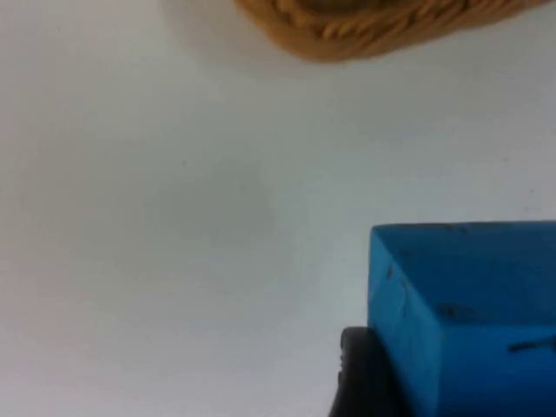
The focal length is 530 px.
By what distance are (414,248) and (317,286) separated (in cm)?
14.9

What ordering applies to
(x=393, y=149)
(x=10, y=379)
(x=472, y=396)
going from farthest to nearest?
1. (x=393, y=149)
2. (x=10, y=379)
3. (x=472, y=396)

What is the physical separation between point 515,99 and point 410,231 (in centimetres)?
19.3

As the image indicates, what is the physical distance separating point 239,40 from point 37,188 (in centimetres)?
11.4

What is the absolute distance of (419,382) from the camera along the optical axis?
0.278 ft

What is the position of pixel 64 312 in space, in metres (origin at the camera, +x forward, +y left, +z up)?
(0.234, 0.095, -0.041)

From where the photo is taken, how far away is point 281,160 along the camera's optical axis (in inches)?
9.98

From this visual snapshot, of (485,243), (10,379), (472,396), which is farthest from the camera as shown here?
(10,379)

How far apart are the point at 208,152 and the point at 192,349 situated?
0.091 m

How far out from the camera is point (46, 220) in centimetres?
23.6

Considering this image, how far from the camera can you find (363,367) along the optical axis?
9.4cm

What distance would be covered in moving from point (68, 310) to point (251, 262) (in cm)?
8.3

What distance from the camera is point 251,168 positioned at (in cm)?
25.1

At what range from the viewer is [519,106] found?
10.80 inches

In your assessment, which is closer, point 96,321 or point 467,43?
point 96,321

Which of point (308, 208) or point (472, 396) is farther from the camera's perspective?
point (308, 208)

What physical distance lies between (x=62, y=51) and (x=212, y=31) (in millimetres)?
68

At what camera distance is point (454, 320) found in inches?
3.02

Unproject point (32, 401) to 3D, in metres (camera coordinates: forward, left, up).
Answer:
(0.230, 0.106, -0.079)

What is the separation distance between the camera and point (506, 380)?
0.077 meters

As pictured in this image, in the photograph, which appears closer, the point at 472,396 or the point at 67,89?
the point at 472,396

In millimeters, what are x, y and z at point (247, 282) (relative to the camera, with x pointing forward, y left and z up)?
(247, 16, -30)

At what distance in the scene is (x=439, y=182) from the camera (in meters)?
0.265
